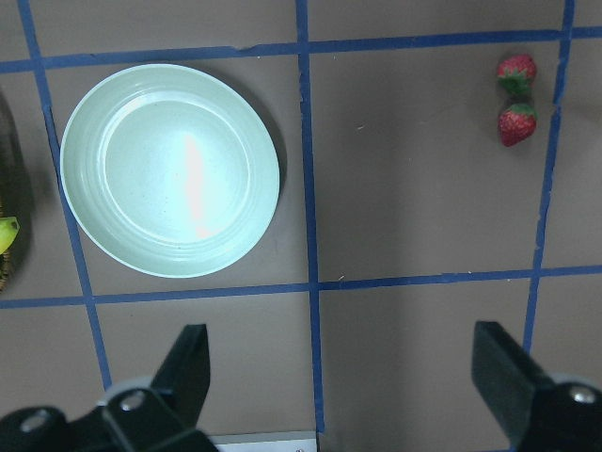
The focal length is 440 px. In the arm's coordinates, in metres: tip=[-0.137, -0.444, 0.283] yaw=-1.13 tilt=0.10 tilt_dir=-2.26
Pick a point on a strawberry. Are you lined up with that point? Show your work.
Strawberry: pixel (517, 122)
Where the gripper would land: (313, 179)
Offset right in the picture ≈ 0.183 m
Offset up in the picture ≈ 0.052 m
Picture right, in the arm's axes = (cos(yaw), sin(yaw)) = (cos(-1.13), sin(-1.13)) = (0.427, -0.904)
Picture up, in the arm's axes = (-sin(yaw), cos(yaw)) = (0.904, 0.427)
Move = offset right × picture right + offset up × picture up = 0.183 × (0.427, -0.904) + 0.052 × (0.904, 0.427) = (0.125, -0.143) m
Target = tip + move = (-0.137, -0.444) + (0.125, -0.143) = (-0.012, -0.587) m
Length of the move = √(0.125² + (-0.143)²) = 0.190 m
Lined up (within 0.02 m)? 0.190 ≥ 0.02, so no
